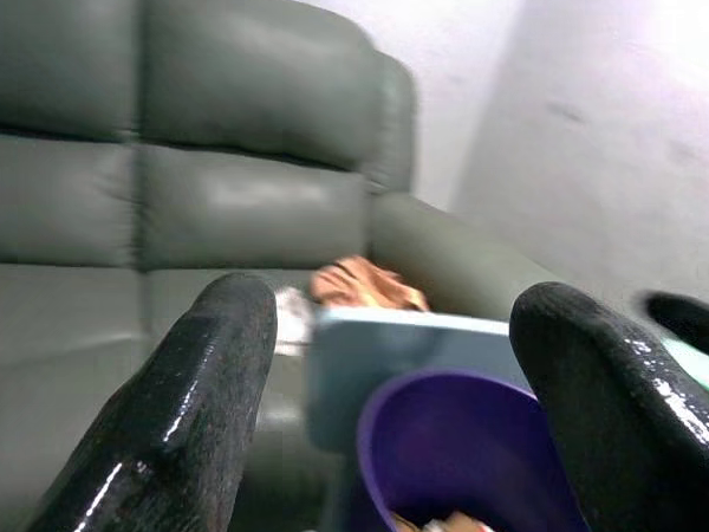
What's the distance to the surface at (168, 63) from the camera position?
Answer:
The distance from the camera to the surface at (168, 63) is 36.7 in.
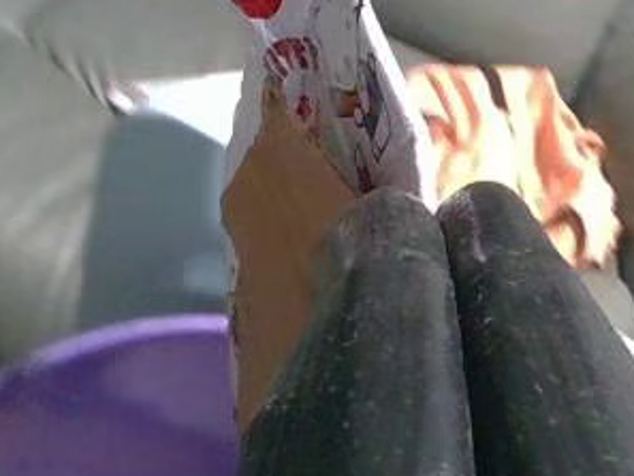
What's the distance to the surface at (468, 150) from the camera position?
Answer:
The distance from the camera to the surface at (468, 150) is 29.7 in.
